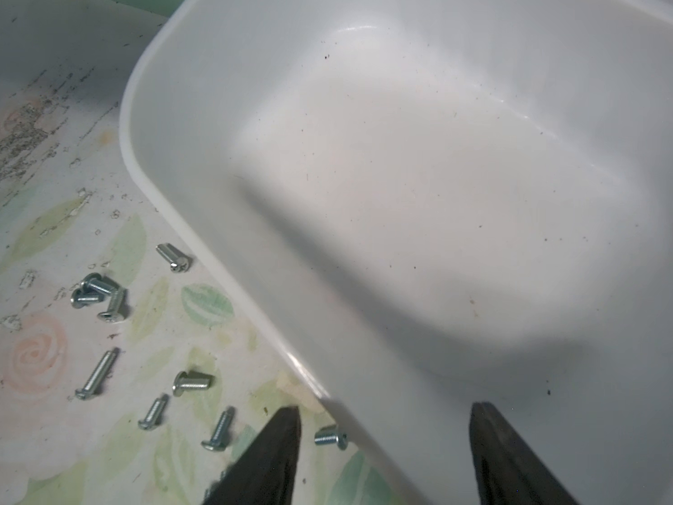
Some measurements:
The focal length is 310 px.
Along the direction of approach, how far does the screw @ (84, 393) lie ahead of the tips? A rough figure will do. ~5 cm.
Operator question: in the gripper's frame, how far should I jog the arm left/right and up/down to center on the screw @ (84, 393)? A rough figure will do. 16 cm left and 5 cm down.
